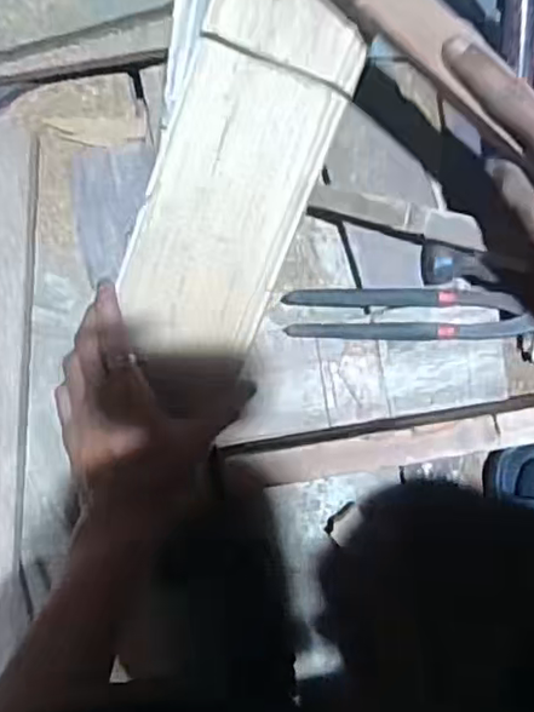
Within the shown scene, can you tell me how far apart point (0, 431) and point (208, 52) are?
0.335 m

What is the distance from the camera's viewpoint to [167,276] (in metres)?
0.520

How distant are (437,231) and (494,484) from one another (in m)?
0.208

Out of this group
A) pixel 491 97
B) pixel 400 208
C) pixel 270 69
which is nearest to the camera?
pixel 491 97

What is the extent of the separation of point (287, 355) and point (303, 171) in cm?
14.7

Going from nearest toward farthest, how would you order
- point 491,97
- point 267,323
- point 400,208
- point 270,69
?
point 491,97 < point 270,69 < point 400,208 < point 267,323

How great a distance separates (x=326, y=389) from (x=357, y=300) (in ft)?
0.247

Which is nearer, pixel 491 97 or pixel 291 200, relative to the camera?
pixel 491 97

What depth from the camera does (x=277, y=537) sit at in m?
0.609

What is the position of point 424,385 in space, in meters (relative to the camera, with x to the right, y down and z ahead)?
(0.126, 0.025, 0.578)

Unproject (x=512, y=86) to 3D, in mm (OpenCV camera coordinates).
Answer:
(144, -155, 444)

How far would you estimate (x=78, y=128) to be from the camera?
2.050 ft

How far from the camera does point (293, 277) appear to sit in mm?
610

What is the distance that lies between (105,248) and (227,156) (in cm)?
15.5

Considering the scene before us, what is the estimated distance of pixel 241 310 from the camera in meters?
0.520

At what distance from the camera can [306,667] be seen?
1.965 ft

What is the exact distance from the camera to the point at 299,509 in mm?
606

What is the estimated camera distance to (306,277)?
0.610 metres

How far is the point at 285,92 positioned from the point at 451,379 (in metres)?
0.243

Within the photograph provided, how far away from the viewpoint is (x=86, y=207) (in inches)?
24.13

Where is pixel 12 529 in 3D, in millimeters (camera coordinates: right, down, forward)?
(-218, 150, 613)

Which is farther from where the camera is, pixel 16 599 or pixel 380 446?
pixel 16 599

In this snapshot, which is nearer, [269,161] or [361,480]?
[269,161]
